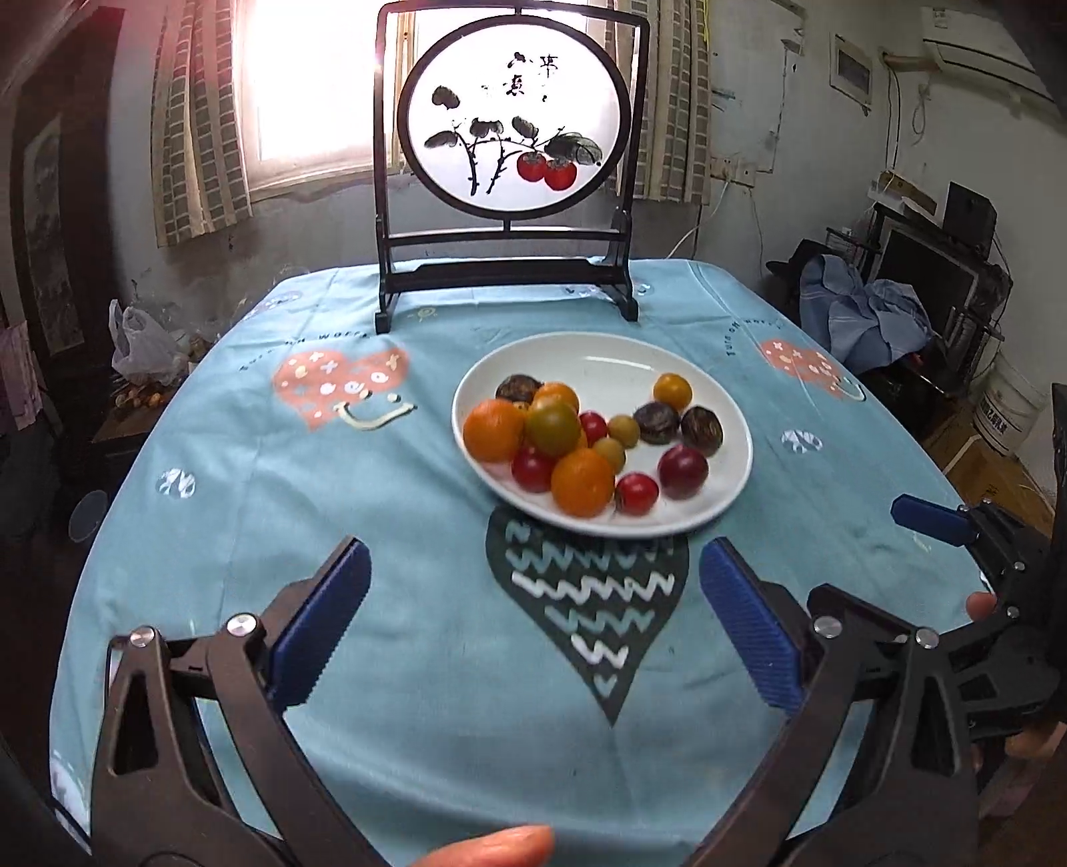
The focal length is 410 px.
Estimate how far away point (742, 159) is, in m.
1.016
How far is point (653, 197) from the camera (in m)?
0.935
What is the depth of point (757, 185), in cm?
108.1
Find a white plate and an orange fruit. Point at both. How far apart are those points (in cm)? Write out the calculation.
White plate: pixel (613, 371), depth ≈ 42.8 cm
Orange fruit: pixel (494, 425), depth ≈ 27.4 cm
Offset in the image plane ≈ 12.4 cm
Depth offset = 42.8 − 27.4 = 15.4 cm
Total distance = √(offset in the image plane² + depth offset²) = √(12.4² + 15.4²) = 19.8 cm
